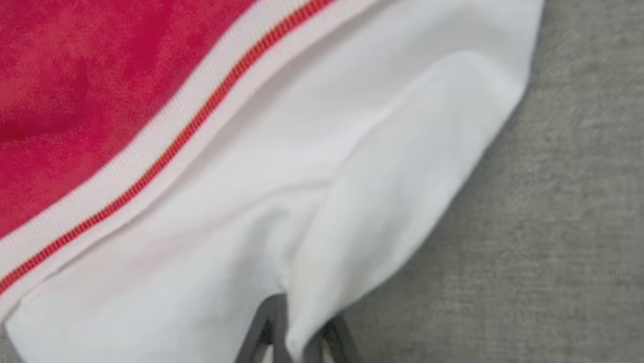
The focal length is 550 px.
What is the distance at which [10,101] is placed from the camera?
13.1cm

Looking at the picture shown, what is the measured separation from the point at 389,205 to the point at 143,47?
7.0 centimetres

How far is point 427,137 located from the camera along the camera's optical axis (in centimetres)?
10.0

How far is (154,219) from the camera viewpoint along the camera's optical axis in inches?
4.87

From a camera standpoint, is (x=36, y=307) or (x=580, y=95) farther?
(x=36, y=307)

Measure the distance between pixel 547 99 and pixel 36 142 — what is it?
0.118 meters

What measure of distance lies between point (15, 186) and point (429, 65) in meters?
0.108

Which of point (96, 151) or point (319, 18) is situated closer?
point (319, 18)

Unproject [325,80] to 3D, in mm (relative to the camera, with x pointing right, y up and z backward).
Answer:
(0, 20, -113)

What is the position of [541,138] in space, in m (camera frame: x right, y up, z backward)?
(0.038, 0.007, -0.099)

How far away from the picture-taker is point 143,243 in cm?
12.1

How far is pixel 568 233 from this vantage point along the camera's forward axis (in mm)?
95

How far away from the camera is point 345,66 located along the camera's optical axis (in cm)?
11.1

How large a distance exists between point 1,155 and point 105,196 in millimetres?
37

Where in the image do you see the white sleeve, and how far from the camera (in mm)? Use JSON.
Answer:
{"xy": [300, 182], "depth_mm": 112}

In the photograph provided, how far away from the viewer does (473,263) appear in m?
0.101

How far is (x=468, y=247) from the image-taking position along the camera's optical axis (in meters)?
0.102
